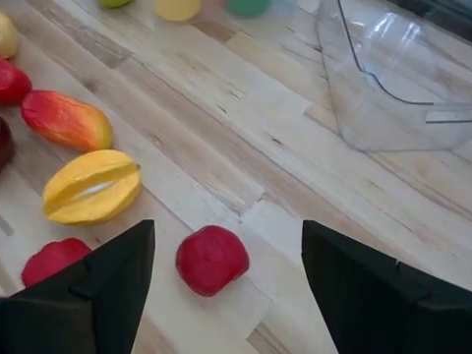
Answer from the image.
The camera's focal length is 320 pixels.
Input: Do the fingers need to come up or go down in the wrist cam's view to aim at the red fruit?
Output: Should be down.
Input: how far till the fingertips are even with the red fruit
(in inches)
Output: 5.3 inches ahead.
